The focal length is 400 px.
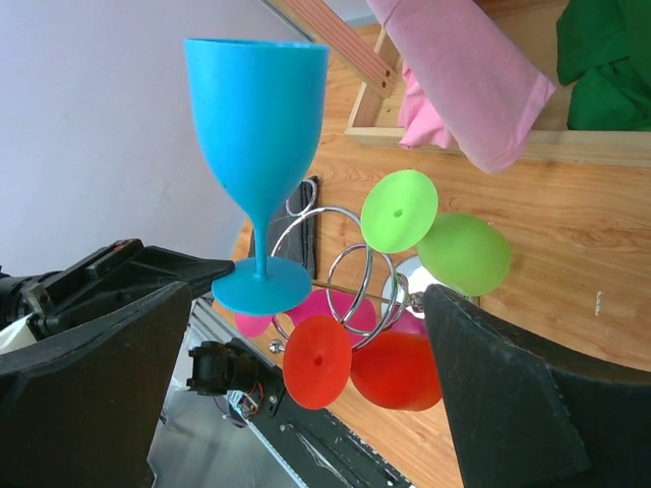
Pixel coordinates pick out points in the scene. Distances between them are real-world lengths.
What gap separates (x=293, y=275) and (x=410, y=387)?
17.4 centimetres

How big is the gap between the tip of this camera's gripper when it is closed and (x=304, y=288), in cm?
14.4

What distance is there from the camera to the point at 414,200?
0.330 meters

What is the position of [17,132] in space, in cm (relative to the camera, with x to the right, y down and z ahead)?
(-54.5, -19.4, 70.0)

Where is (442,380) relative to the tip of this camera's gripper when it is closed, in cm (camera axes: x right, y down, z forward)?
(4.6, 2.6, -2.1)

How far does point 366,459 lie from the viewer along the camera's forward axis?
1.840 feet

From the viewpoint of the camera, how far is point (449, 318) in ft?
0.401

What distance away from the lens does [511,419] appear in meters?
0.083

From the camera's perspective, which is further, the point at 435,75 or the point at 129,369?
the point at 435,75

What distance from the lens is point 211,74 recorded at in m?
0.199

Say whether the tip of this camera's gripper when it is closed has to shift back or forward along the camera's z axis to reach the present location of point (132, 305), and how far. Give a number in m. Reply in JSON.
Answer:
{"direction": "back", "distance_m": 0.034}

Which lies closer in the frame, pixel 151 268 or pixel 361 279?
pixel 151 268

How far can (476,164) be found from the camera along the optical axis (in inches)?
14.82

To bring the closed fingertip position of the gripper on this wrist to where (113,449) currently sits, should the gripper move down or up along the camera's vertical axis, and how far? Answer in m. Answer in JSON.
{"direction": "down", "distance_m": 0.031}

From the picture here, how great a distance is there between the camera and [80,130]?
75.8 cm

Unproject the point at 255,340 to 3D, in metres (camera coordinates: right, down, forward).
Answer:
(-0.136, 0.201, 0.807)

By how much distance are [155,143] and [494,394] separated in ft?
2.922

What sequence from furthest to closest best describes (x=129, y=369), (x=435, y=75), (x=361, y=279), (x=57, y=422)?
(x=361, y=279), (x=435, y=75), (x=129, y=369), (x=57, y=422)

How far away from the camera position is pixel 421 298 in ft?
1.756

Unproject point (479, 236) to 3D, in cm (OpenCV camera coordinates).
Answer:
(15.3, -0.5, 38.5)

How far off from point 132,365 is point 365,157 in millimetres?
664

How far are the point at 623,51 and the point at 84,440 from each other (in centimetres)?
58.1

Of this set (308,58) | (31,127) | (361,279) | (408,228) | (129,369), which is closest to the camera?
(129,369)

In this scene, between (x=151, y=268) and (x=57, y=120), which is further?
(x=57, y=120)

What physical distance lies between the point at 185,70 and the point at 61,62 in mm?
228

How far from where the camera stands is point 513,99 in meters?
0.323

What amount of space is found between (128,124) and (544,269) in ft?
2.599
